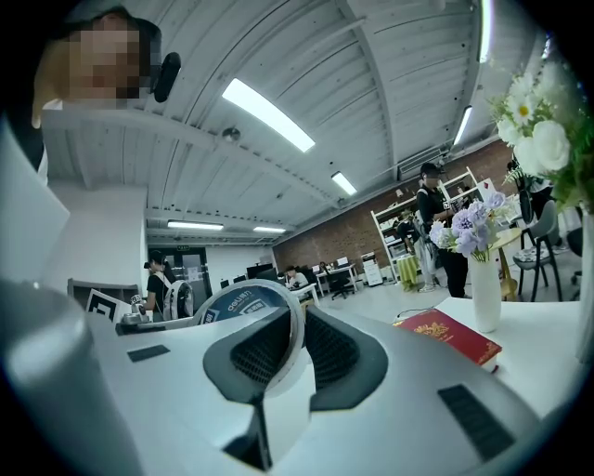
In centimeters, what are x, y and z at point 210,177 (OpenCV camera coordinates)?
(-153.1, -105.7, 211.8)

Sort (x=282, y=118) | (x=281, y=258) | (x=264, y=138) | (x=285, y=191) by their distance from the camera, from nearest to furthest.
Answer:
(x=282, y=118) < (x=264, y=138) < (x=285, y=191) < (x=281, y=258)

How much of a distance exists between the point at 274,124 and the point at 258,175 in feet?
4.51

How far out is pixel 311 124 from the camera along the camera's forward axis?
5.693 feet

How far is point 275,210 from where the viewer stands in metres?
4.09

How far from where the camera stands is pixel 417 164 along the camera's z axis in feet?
9.26

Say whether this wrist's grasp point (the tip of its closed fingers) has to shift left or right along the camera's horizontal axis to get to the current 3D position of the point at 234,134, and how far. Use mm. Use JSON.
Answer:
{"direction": "left", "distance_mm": 659}

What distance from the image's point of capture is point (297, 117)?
1.58 m

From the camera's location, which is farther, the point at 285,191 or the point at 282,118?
the point at 285,191

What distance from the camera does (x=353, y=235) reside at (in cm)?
450.4

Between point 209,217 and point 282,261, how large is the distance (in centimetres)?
340.0

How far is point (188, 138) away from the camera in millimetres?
1190

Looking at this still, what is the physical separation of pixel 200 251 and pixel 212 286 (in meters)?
1.28

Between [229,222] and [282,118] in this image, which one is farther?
[229,222]

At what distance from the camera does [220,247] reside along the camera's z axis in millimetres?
4662

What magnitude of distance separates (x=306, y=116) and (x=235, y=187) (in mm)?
1836

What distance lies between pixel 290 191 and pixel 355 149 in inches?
68.77

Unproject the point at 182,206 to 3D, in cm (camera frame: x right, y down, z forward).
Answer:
(-250.1, -66.7, 251.4)

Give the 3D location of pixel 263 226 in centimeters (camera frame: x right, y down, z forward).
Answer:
(-113.3, -36.7, 448.7)

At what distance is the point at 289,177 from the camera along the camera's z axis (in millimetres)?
2675

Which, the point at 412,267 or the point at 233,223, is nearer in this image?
the point at 412,267

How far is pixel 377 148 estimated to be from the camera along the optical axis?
98.75 inches

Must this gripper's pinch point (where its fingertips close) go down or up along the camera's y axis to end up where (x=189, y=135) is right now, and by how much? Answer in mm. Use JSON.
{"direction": "up", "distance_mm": 1250}

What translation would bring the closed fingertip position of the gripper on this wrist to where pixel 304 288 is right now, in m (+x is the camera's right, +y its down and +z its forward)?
(0.123, 0.812, 2.203)

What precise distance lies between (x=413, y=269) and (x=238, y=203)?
3944 mm

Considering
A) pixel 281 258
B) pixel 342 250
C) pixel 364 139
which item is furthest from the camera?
pixel 281 258

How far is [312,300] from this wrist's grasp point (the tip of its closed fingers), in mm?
2578
